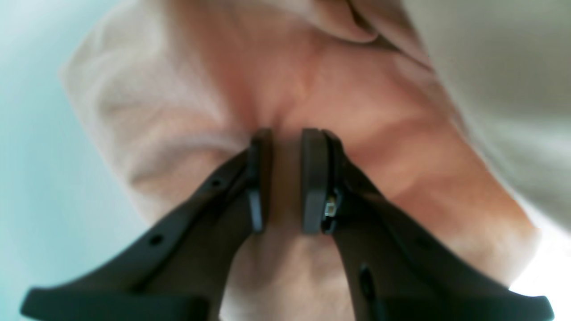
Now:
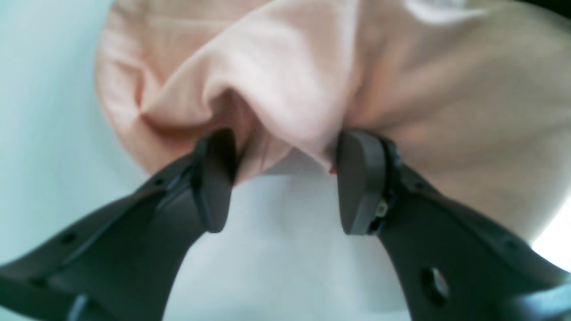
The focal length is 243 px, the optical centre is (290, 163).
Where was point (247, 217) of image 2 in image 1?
hidden
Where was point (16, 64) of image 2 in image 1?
out of view
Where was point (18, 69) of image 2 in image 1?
out of view
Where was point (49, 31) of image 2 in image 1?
out of view
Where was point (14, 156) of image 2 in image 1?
out of view
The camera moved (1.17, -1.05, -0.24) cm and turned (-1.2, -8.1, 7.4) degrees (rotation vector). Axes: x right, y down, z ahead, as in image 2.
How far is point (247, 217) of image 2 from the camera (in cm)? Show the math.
In image 1: hidden, so can't triangulate
Depth ≈ 12.3 cm
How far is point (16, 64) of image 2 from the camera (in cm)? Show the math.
In image 1: out of view, so can't triangulate
Depth ≈ 12.6 cm
